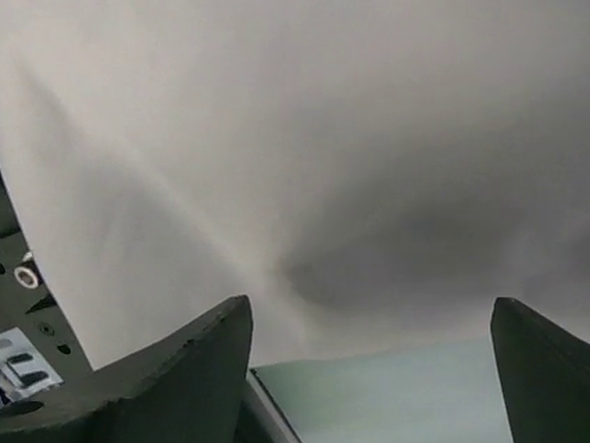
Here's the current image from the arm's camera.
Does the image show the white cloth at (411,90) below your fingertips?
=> no
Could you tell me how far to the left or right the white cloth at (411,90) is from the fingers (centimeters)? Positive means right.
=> 1.1
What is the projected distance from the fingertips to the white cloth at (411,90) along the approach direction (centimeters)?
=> 4.1
